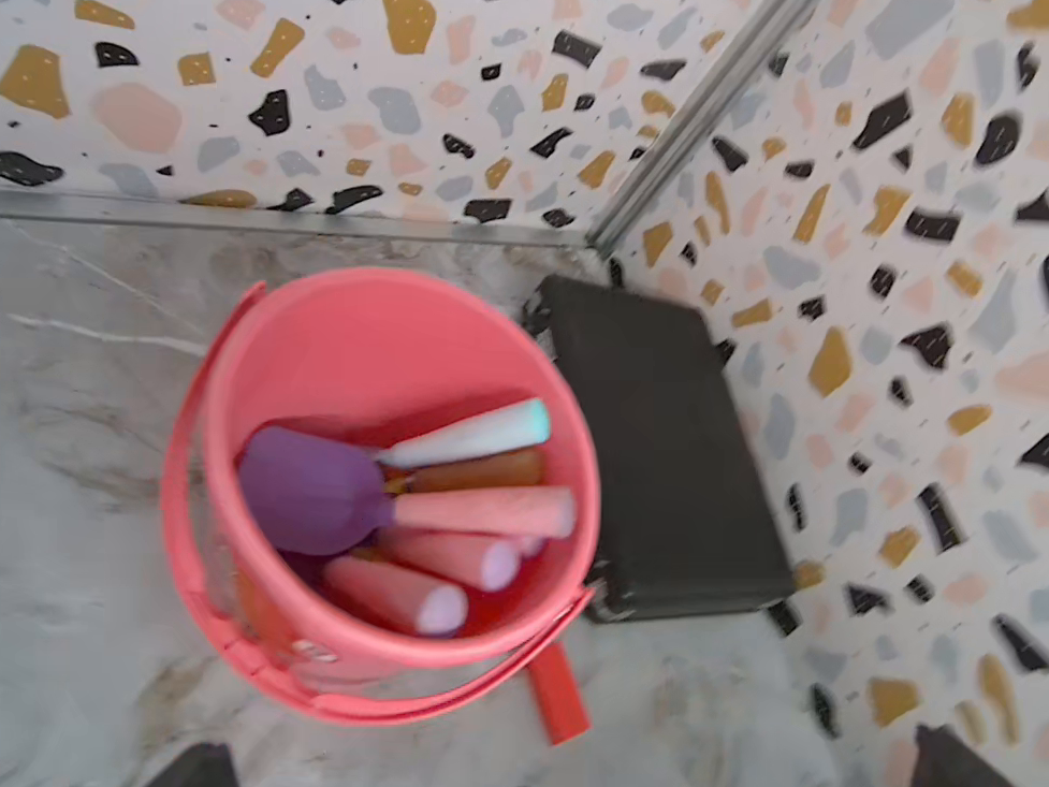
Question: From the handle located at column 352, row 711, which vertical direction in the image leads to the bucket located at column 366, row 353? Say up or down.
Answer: up

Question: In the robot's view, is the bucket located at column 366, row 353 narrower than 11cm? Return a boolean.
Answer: false

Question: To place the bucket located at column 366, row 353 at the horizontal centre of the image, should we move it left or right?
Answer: right

